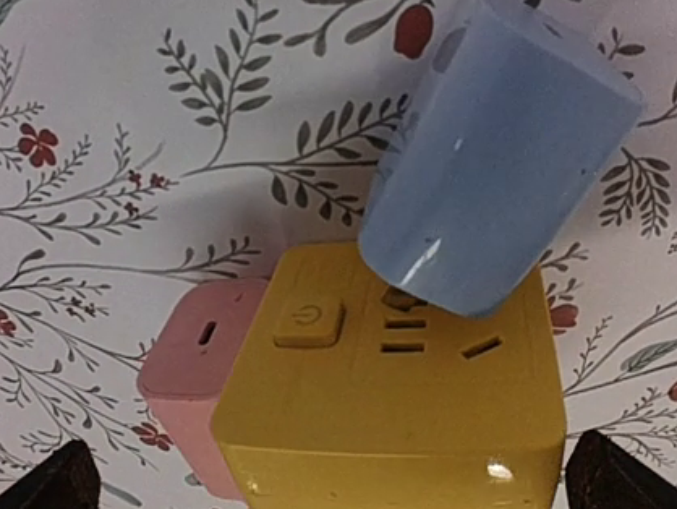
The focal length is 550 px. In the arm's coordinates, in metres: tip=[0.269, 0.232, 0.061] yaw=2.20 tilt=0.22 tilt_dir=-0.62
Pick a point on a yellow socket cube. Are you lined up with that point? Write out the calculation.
Yellow socket cube: pixel (391, 428)
Going straight down, the gripper lands at: (332, 476)
Offset right in the image ≈ 0.010 m
Offset up in the image ≈ 0.019 m
Image right, in the arm's axes = (cos(yaw), sin(yaw)) = (cos(2.20), sin(2.20)) = (-0.589, 0.808)
Image up, in the arm's axes = (-sin(yaw), cos(yaw)) = (-0.808, -0.589)
Move = offset right × image right + offset up × image up = 0.010 × (-0.589, 0.808) + 0.019 × (-0.808, -0.589) = (-0.021, -0.003) m
Goal = tip + move = (0.269, 0.232) + (-0.021, -0.003) = (0.248, 0.229) m
Length of the move = √((-0.021)² + (-0.003)²) = 0.021 m
Lined up (within 0.02 m)? 0.021 ≥ 0.02, so no
